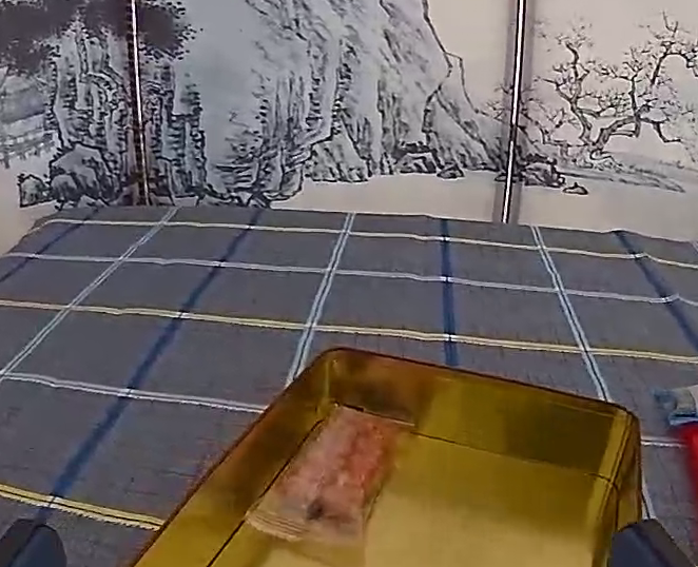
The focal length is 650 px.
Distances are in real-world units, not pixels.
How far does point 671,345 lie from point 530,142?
424 millimetres

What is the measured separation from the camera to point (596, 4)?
74.3cm

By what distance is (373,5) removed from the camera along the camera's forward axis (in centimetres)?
76.7

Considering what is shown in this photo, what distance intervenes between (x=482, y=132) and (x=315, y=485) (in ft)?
2.084

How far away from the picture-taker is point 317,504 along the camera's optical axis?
0.967 ft

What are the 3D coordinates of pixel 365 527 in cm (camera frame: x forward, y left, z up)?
(29.9, -0.8, -11.8)

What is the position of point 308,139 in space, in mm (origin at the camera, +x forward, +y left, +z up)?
(840, 53, 189)

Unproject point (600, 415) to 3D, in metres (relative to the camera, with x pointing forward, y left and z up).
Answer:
(0.316, -0.131, -0.067)

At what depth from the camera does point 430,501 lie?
318 mm

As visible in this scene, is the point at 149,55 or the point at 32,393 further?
the point at 149,55

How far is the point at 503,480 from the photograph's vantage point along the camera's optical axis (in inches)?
13.12

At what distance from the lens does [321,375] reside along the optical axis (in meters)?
0.354

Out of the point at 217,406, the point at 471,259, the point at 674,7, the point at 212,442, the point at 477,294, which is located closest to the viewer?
the point at 212,442

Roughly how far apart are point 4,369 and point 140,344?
10.5cm

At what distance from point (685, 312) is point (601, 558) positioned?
0.331 meters

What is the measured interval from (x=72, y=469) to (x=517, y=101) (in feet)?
2.296

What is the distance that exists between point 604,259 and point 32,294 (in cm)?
56.5

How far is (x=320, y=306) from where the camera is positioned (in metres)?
0.524

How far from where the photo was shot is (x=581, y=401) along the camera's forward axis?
0.318 m

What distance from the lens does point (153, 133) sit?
83.5cm

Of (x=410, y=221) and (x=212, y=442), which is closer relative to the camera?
(x=212, y=442)

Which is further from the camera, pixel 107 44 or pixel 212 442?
pixel 107 44

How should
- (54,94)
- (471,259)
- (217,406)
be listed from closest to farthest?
(217,406), (471,259), (54,94)
